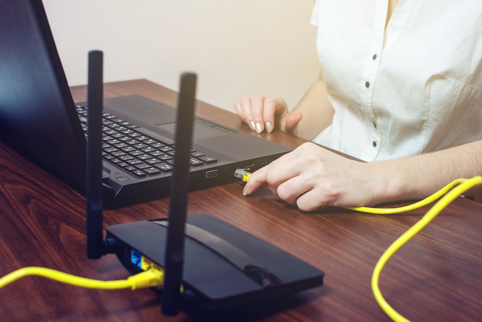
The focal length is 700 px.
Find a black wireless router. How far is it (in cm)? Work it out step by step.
Pixel: (193, 242)
Edges: (88, 57), (254, 300)
Size in the image = sqrt((254 - 88)**2 + (300 - 57)**2) = 294 px
Physical size ~ 23.9 cm
Distance from the camera = focal length * physical size / size in the image = 700 * 23.9 / 294 = 56.9 cm
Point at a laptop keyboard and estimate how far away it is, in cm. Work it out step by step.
Pixel: (137, 147)
Edges: (80, 122), (216, 161)
Size in the image = sqrt((216 - 80)**2 + (161 - 122)**2) = 141 px
Physical size ~ 16.8 cm
Distance from the camera = focal length * physical size / size in the image = 700 * 16.8 / 141 = 83.4 cm
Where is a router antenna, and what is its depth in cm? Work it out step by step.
Pixel: (179, 196)
Edges: (169, 314), (188, 73)
Size in the image = sqrt((188 - 169)**2 + (314 - 73)**2) = 242 px
Physical size ~ 17.2 cm
Distance from the camera = focal length * physical size / size in the image = 700 * 17.2 / 242 = 49.8 cm
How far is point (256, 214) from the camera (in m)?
0.747
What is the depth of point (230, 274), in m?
0.561
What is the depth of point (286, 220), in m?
0.737
